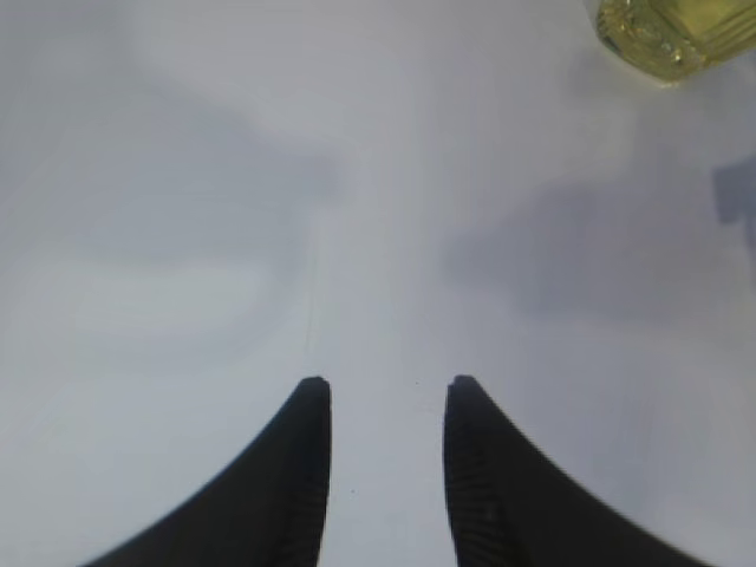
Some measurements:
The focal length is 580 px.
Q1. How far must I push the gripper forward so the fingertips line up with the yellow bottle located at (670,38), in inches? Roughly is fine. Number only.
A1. 8

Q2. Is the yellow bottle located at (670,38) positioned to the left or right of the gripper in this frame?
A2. right

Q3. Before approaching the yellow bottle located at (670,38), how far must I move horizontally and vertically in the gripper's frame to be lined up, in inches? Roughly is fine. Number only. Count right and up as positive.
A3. [5, 3]

